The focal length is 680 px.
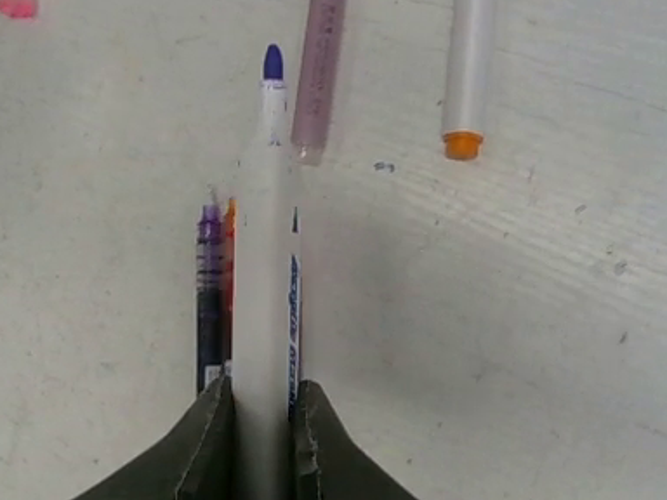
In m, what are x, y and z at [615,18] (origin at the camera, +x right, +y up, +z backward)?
(0.088, 0.072, -0.226)

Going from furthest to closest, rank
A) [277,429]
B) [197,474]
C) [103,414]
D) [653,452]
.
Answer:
[103,414]
[653,452]
[277,429]
[197,474]

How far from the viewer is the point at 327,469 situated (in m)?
0.09

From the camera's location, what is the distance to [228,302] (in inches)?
9.54

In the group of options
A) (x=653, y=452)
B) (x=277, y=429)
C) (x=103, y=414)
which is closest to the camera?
(x=277, y=429)

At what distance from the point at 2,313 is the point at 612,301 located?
0.751 ft

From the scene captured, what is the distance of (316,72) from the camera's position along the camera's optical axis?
235 millimetres

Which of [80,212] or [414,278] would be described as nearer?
[414,278]

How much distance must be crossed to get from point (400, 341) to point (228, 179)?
0.09 meters

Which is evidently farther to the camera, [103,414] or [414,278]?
[103,414]

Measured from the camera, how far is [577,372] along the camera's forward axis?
22.6 cm

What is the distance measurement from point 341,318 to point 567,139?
0.311 feet

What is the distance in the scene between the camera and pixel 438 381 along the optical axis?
23.4 cm

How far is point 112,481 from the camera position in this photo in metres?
0.09

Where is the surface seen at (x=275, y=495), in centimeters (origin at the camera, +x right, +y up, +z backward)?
(-1.1, -4.6, -12.4)

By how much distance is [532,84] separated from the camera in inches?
9.06

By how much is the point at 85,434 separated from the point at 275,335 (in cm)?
16.9

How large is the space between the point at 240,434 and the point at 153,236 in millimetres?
144

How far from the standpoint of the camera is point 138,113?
25.6 centimetres

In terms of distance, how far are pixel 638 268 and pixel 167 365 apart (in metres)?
0.17

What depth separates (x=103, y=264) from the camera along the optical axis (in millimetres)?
259

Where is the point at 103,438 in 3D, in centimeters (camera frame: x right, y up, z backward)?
(-9.1, -7.4, -25.8)

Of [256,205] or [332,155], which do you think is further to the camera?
[332,155]
